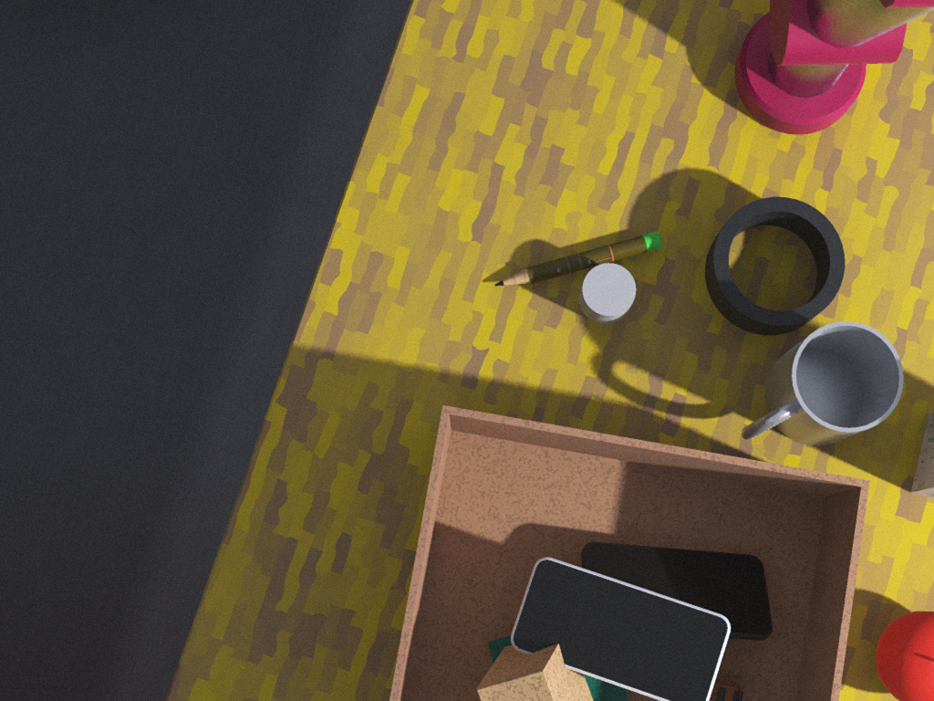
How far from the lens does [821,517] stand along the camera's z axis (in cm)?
125.9

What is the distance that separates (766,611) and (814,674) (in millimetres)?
60

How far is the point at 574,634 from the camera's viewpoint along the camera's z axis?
117.8 centimetres

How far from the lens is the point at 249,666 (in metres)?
1.248

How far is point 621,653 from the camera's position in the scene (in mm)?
1171

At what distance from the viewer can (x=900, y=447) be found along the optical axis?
49.99 inches

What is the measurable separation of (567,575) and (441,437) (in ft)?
0.458

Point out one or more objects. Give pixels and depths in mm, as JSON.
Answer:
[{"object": "marker", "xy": [586, 259], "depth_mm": 1278}, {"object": "phone", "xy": [621, 632], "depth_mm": 1175}]

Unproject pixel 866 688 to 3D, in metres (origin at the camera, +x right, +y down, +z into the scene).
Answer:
(0.300, 0.253, 1.244)

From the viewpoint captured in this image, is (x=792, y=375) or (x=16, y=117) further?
(x=16, y=117)

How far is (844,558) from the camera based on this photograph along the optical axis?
116.0cm

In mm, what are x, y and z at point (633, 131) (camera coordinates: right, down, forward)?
(131, -172, 1306)

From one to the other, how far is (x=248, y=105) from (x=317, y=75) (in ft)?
0.314

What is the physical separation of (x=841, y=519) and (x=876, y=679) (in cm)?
14.2

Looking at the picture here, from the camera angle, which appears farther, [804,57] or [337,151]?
[337,151]

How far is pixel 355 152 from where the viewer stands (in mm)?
2090

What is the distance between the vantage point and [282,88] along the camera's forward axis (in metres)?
2.102

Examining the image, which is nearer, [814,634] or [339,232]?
[814,634]
